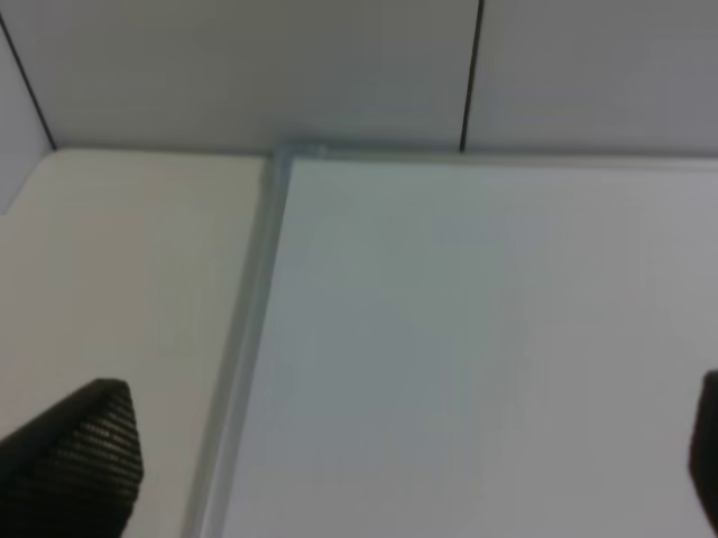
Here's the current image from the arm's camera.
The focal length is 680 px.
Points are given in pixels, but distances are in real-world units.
distance from the spot at (217, 353) to the spot at (597, 458)? Answer in a sentence.
Measured point to point, the spot at (217, 353) and the spot at (597, 458) are 25.8 centimetres apart.
I'd like the distance from the camera to the spot at (55, 70). Answer in a sentence.
In this image, the depth of the spot at (55, 70) is roughly 59.6 centimetres.
How far is the spot at (597, 458) from where the picture was taken? Answer in a sentence.
The camera sees the spot at (597, 458) at a depth of 42.3 centimetres.
camera to the spot at (445, 238) longer than camera to the spot at (177, 443)?
yep
how far is the spot at (445, 238) from the spot at (177, 443) in real life
Answer in a sentence.
The Euclidean distance from the spot at (177, 443) to the spot at (445, 238) measures 25.5 centimetres.
The spot at (555, 387) — depth? Answer in a sentence.
The camera is separated from the spot at (555, 387) by 44.8 centimetres.
